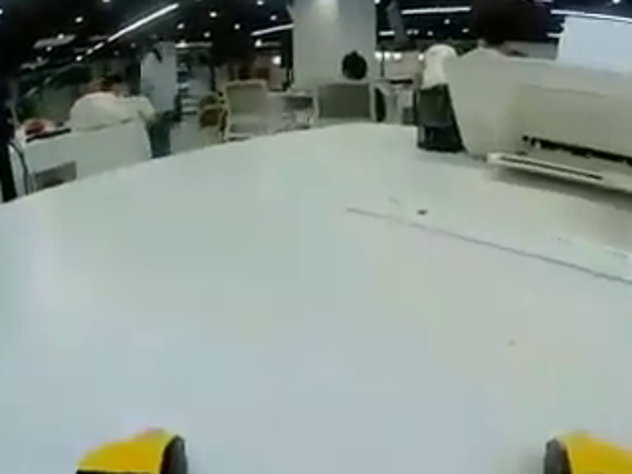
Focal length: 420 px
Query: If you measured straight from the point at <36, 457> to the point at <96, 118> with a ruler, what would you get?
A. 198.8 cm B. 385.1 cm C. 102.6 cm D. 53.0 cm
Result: A.
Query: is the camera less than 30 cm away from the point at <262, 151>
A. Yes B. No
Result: B.
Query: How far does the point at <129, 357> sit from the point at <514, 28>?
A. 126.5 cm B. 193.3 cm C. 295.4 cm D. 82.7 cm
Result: C.
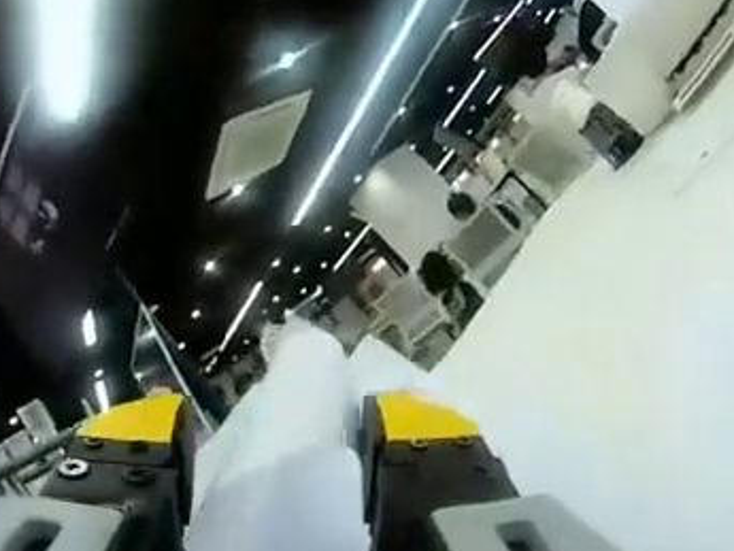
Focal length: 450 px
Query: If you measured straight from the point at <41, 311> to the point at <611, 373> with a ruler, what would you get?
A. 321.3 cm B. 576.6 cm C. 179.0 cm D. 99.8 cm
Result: D.
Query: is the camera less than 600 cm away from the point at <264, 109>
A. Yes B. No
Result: A.
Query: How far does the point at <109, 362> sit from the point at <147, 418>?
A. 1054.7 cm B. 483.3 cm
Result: B.
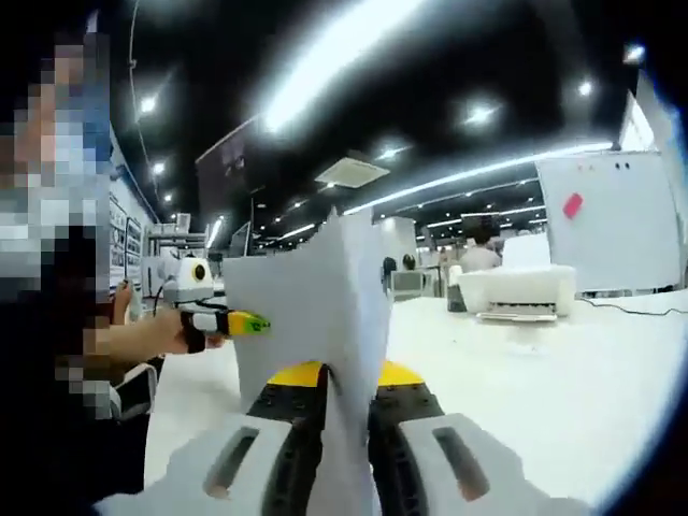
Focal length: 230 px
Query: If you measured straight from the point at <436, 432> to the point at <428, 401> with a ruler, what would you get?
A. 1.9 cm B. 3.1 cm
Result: A.
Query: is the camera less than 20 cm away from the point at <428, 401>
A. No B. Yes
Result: B.
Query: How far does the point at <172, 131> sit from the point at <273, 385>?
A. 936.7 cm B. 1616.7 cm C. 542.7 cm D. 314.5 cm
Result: D.
